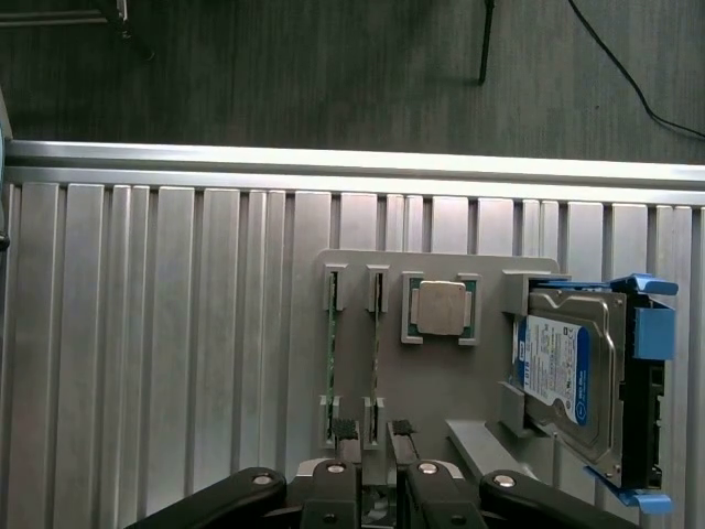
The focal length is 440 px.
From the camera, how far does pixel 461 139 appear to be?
4.034 feet

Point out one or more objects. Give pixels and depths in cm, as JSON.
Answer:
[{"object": "silver processor", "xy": [441, 306], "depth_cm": 35.5}, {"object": "slatted metal table", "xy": [166, 364], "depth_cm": 37.3}, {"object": "blue label", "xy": [567, 374], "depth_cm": 27.3}, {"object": "grey holder", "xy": [441, 380], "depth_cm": 36.8}]

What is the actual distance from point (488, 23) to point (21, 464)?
1.30 m

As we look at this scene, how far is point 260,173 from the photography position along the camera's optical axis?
0.38m

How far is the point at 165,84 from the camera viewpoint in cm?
120.9

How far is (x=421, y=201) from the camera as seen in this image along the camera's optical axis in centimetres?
37.9

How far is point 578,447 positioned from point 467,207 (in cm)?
20.5

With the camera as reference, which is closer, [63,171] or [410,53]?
[63,171]

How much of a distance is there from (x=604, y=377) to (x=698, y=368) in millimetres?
223

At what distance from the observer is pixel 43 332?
1.221 feet

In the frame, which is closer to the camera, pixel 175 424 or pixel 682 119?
pixel 175 424

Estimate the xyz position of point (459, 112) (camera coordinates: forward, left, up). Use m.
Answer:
(1.234, -0.309, 0.447)

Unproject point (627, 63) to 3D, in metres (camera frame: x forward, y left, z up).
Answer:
(1.263, -0.813, 0.608)

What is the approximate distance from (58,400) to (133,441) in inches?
2.91

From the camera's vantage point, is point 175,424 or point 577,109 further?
point 577,109

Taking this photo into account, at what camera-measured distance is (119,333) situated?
1.226 feet

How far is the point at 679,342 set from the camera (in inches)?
14.95

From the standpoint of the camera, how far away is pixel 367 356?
1.208 ft
